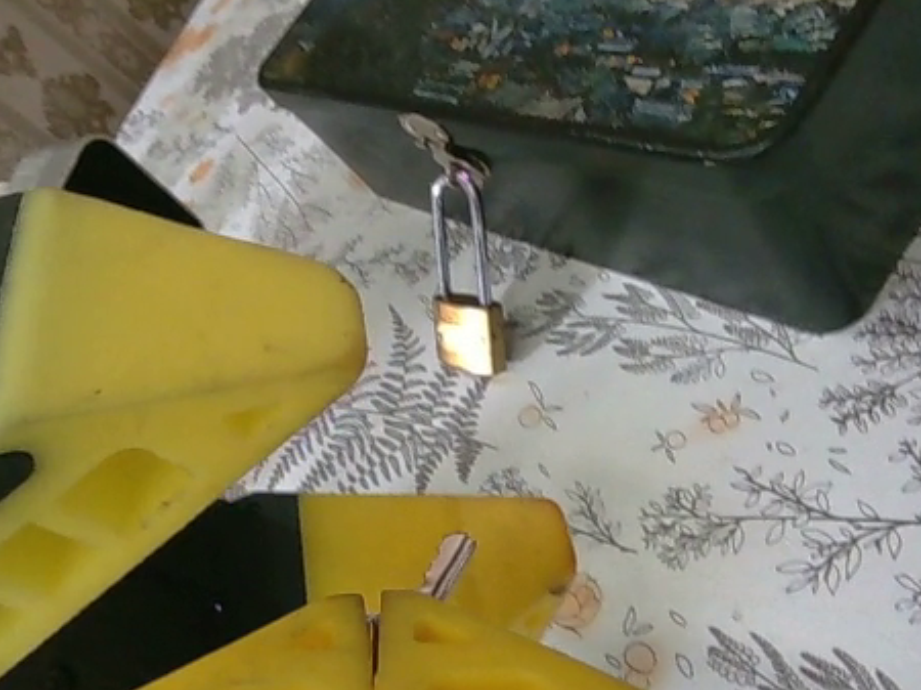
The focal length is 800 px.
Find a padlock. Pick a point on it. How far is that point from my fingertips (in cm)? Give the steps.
Where the fingertips would meet: at (372, 637), depth ≈ 9.3 cm
Padlock: at (467, 322), depth ≈ 28.9 cm
Forward = object depth - fingertip depth = 28.9 - 9.3 = 19.6 cm
Right of the fingertips ≈ 3.7 cm
Down from the fingertips ≈ -3.9 cm
Distance = √(forward² + right² + down²) = √(19.6² + 3.7² + (-3.9)²) = 20.3 cm
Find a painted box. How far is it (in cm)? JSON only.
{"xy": [721, 58], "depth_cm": 18.8}
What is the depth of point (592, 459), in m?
0.26
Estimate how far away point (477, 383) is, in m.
0.30
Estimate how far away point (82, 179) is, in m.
0.17
